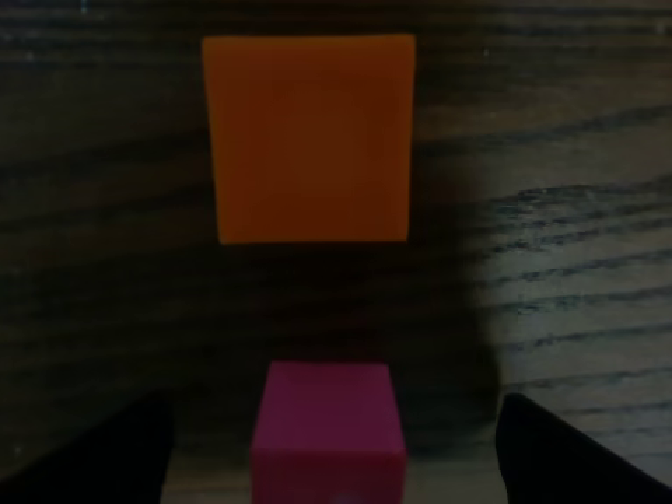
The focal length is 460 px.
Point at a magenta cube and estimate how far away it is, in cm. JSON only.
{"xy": [326, 427], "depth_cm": 7.9}
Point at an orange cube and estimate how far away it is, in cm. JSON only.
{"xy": [308, 136], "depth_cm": 5.7}
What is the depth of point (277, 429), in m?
0.078
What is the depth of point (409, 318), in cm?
9.4
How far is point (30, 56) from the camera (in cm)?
7.8
